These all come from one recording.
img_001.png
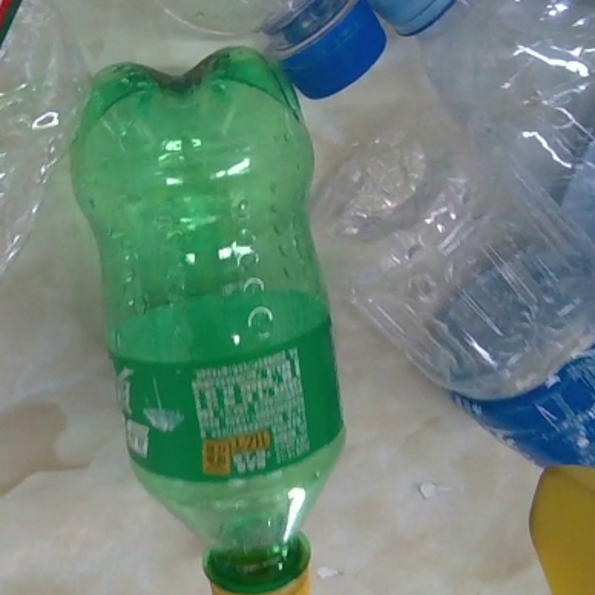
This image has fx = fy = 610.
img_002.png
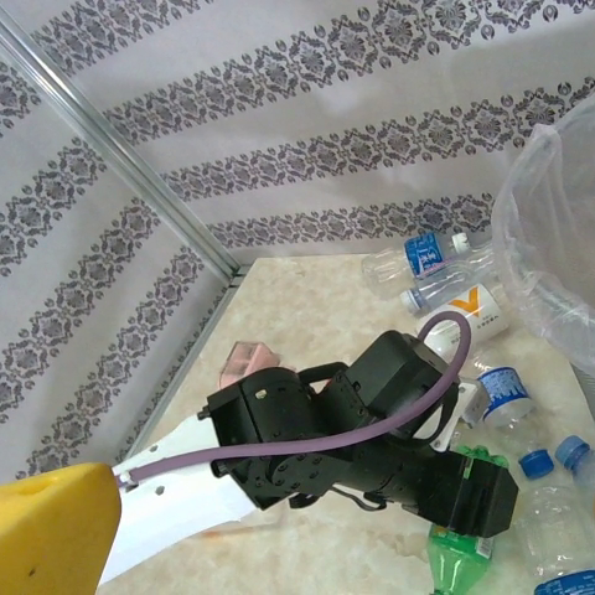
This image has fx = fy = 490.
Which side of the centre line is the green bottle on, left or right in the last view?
Right
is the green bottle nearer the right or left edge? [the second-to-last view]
Left
